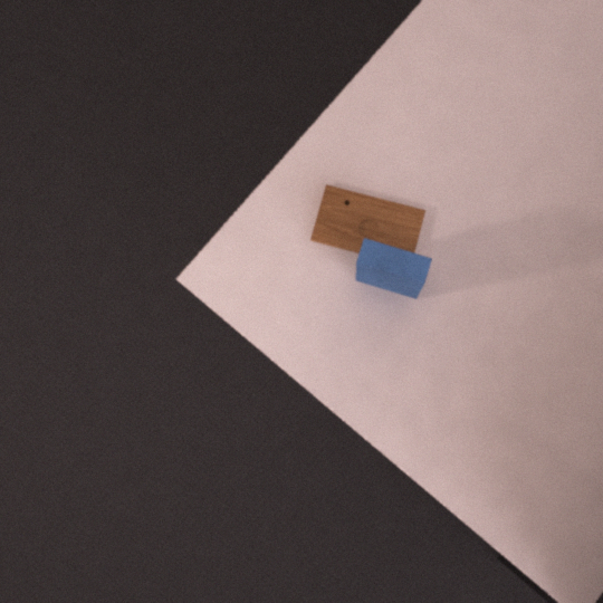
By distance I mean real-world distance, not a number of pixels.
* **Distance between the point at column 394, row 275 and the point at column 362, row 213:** 16.6 cm
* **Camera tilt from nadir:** 10 deg
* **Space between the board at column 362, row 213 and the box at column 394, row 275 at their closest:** 0.7 cm
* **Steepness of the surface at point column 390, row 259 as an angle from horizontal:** 0 deg
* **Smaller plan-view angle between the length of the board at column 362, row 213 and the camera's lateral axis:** 16 deg
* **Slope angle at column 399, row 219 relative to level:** 0 deg
